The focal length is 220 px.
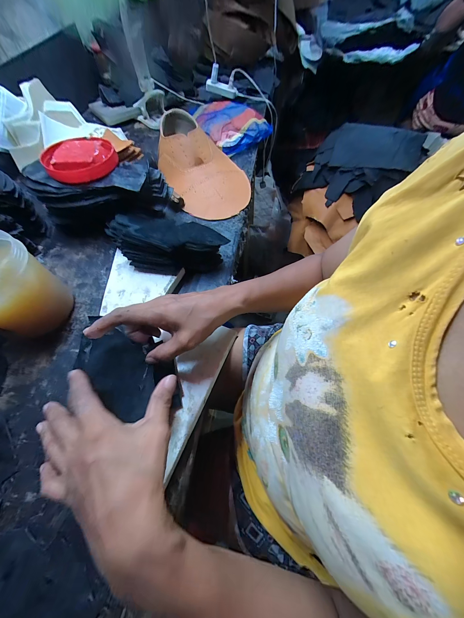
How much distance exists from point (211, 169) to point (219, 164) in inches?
1.57

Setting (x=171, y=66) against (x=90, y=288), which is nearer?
(x=90, y=288)

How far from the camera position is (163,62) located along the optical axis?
699 millimetres

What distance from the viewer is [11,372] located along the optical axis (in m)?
0.338

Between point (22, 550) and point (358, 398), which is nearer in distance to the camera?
point (358, 398)

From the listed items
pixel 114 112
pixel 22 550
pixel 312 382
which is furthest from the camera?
pixel 114 112

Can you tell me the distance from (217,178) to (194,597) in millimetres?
602

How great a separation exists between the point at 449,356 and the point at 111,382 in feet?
0.982

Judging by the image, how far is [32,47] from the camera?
60.4 centimetres

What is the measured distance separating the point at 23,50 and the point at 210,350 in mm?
932

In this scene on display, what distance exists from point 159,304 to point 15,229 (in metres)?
0.386

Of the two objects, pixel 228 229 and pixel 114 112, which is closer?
pixel 228 229

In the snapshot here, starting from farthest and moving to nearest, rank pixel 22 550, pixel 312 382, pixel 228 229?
1. pixel 228 229
2. pixel 22 550
3. pixel 312 382

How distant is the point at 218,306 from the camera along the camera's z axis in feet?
0.853

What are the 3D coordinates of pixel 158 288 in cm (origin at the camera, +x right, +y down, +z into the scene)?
(-12.3, -3.4, 37.3)

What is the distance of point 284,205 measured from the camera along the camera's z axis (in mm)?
1306

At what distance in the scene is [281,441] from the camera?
21.7cm

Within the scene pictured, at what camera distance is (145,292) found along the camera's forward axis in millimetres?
373

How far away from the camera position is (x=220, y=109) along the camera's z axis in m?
0.611

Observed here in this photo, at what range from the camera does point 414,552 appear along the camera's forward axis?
11.3 centimetres

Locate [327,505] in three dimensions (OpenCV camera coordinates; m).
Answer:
(0.063, 0.130, 0.147)

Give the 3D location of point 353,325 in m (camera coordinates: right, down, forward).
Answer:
(0.095, 0.013, 0.175)
